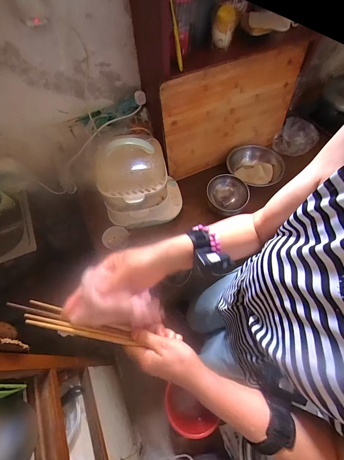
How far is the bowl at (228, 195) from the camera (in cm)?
81.7
